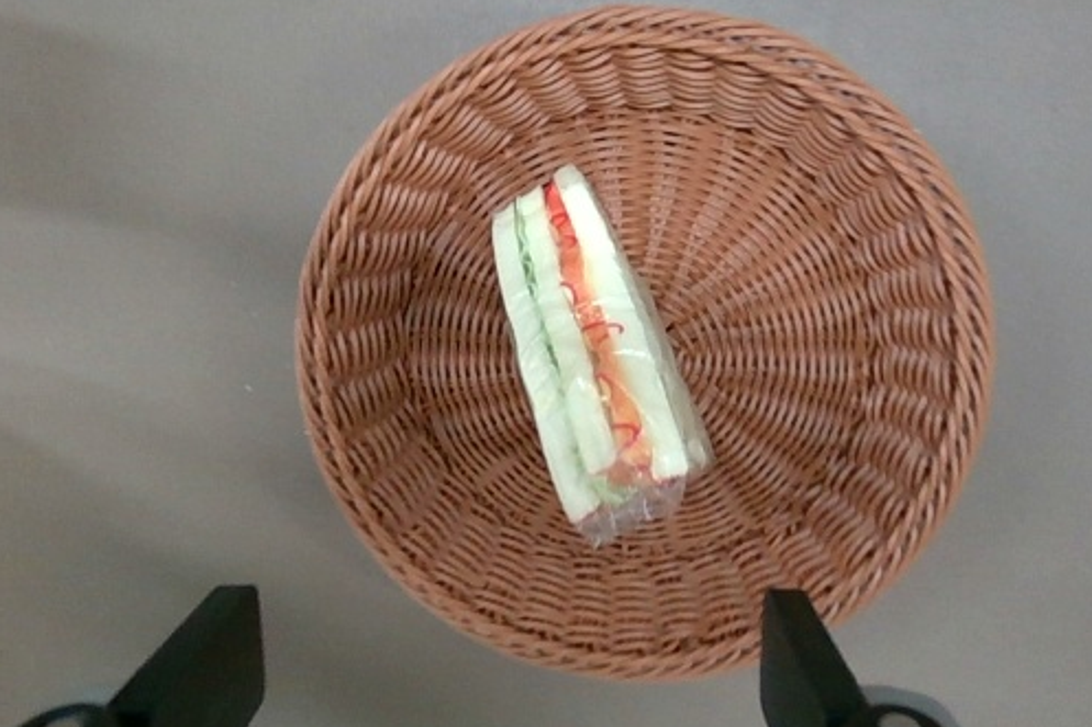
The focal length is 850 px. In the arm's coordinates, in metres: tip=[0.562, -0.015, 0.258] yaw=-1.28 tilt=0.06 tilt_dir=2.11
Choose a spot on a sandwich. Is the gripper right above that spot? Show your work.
Sandwich: at (592, 348)
Going straight down, the gripper lands at: (567, 403)
Gap right in the image ≈ 0.008 m
Gap up in the image ≈ 0.017 m
Image right, in the arm's axes = (cos(yaw), sin(yaw)) = (cos(-1.28), sin(-1.28)) = (0.287, -0.958)
Image up, in the arm's axes = (-sin(yaw), cos(yaw)) = (0.958, 0.287)
Move = gap right * image right + gap up * image up = 0.008 * (0.287, -0.958) + 0.017 * (0.958, 0.287) = (0.019, -0.003) m
New position = tip + move = (0.562, -0.015) + (0.019, -0.003) = (0.581, -0.018) m
Distance to move = sqrt(0.019^2 + (-0.003)^2) = 0.019 m
Lined up (within 0.02 m)? 0.019 < 0.02, so yes
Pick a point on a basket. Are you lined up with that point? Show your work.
Basket: at (840, 227)
Going straight down, the gripper lands at: (567, 403)
Gap right in the image ≈ 0.118 m
Gap up in the image ≈ 0.056 m
Image right, in the arm's axes = (cos(yaw), sin(yaw)) = (cos(-1.28), sin(-1.28)) = (0.287, -0.958)
Image up, in the arm's axes = (-sin(yaw), cos(yaw)) = (0.958, 0.287)
Move = gap right * image right + gap up * image up = 0.118 * (0.287, -0.958) + 0.056 * (0.958, 0.287) = (0.088, -0.097) m
New position = tip + move = (0.562, -0.015) + (0.088, -0.097) = (0.650, -0.112) m
Distance to move = sqrt(0.088^2 + (-0.097)^2) = 0.131 m
Lined up (within 0.02 m)? 0.131 >= 0.02, so no
